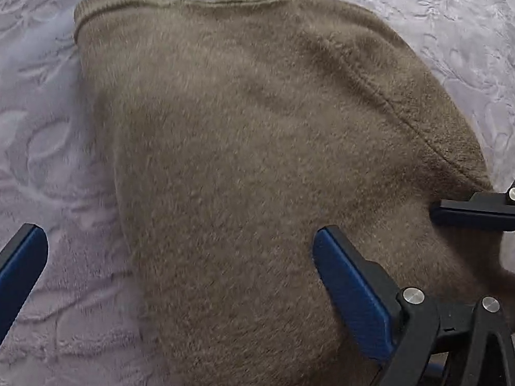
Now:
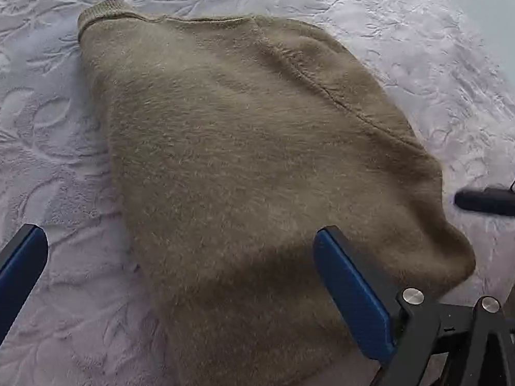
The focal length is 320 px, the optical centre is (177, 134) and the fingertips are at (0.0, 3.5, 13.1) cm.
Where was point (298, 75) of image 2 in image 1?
[355, 80]
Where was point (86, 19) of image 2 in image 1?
[84, 12]
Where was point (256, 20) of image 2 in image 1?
[298, 1]
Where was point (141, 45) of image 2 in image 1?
[153, 47]
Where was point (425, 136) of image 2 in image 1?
[489, 143]
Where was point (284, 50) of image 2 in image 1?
[338, 45]
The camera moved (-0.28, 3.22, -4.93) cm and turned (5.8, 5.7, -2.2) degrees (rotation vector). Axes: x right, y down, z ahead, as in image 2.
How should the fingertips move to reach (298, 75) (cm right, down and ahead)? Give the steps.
Same point in image 1: (355, 80)
Lens distortion: large, but it has little effect on this depth
Corrected for the turn = (355, 80) rotated by (-5.8, -5.7, 2.2) degrees = (315, 121)
Shift in y = 121 − 75 = 46 px
Pixels from centre = 121 − 134 = -13 px
Depth = (focal length × move down − pixels from centre × move ahead) ÷ shift = (320 × 3.22 − (-13) × (-4.93)) ÷ 46 = (1030.4 − 64.09) ÷ 46 = 966.31 ÷ 46 = 21.0 cm
Right of the camera ≈ 8.5 cm
Down from the camera ≈ -4.1 cm
From the fingertips = (right, down, depth) − fingertips = (8.5, -4.1, 21.0) − (0.0, 3.5, 13.1) = (8.5, -7.6, 7.9) cm
Between the fingers? no
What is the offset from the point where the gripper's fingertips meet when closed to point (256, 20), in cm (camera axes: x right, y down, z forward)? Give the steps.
Same point in image 1: (298, 1)
Lens distortion: too large to triangulate
Depth ≈ 26.1 cm
Right of the camera ≈ 6.9 cm
Down from the camera ≈ -10.0 cm
From the fingertips = (right, down, depth) − fingertips = (6.9, -10.0, 26.1) − (0.0, 3.5, 13.1) = (6.9, -13.5, 13.0) cm
Between the fingers? no
